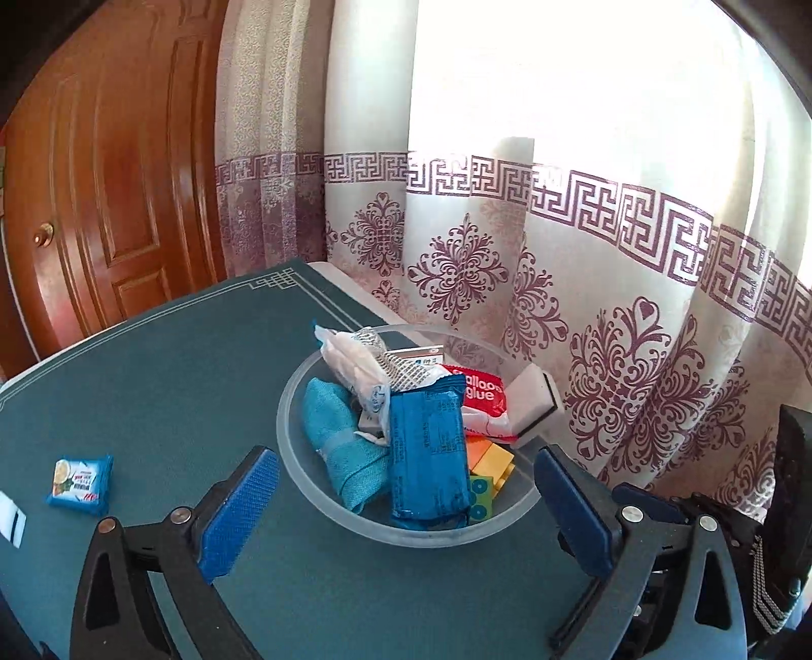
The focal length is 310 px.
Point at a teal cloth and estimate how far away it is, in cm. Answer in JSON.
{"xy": [356, 464], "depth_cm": 18.7}
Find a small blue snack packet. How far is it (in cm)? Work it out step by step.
Pixel: (427, 434)
Opposite edges: (390, 454), (466, 450)
Size in the image = sqrt((466 - 390)^2 + (454 - 450)^2) = 76 px
Real size: about 4.5 cm
Depth = focal length * real size / size in the image = 310 * 4.5 / 76 = 18.4 cm
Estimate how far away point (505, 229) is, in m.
0.342
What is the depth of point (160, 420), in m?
0.234
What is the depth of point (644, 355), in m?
0.167
